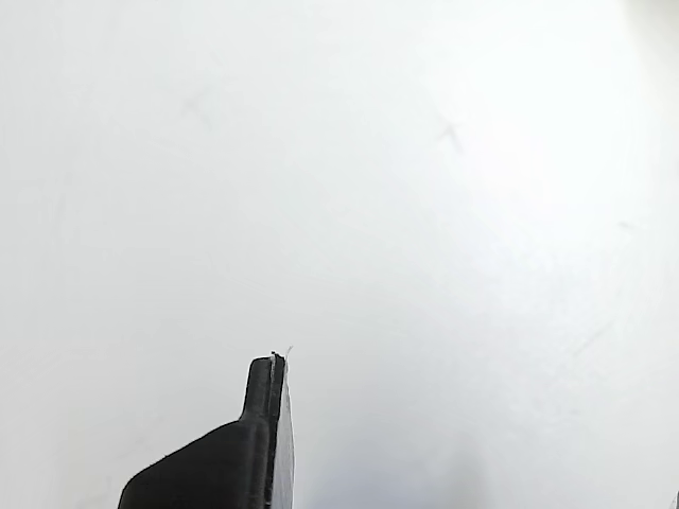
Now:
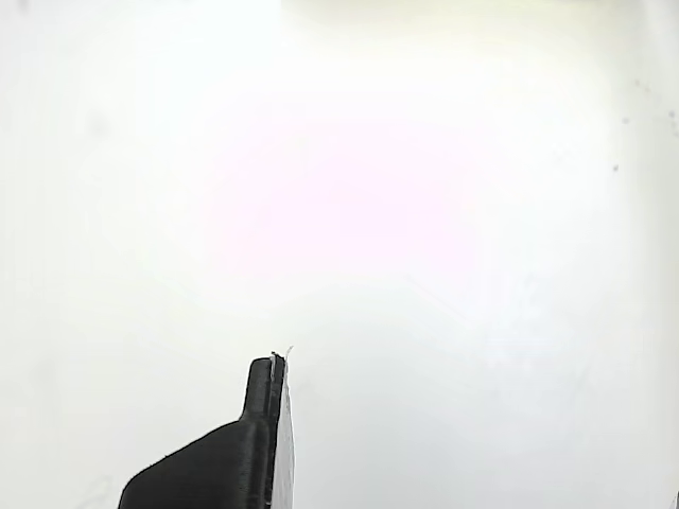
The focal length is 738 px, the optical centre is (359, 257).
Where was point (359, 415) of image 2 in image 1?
out of view
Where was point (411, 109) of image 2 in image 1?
out of view
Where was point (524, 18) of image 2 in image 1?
out of view
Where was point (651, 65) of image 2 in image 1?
out of view
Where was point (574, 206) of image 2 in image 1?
out of view
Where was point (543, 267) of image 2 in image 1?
out of view
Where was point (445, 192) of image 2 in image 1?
out of view
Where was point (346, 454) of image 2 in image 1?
out of view
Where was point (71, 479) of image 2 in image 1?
out of view
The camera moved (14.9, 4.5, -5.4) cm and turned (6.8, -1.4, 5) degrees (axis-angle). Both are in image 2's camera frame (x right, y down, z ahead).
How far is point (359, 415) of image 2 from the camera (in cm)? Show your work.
Match in image 1: out of view, so can't triangulate
Depth ≈ 28.6 cm
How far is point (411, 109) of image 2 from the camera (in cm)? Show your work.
Match in image 1: out of view, so can't triangulate
Depth ≈ 32.9 cm
